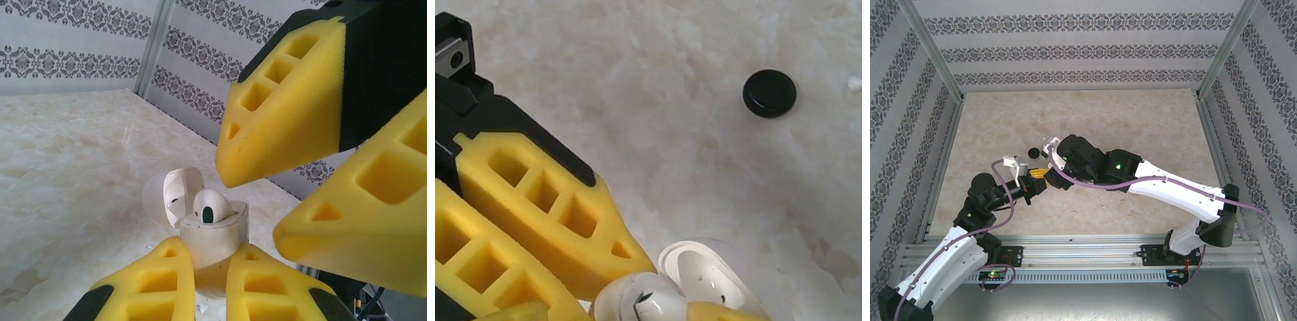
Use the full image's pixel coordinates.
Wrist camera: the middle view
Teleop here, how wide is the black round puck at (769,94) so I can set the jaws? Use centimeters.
roughly 5.0 cm
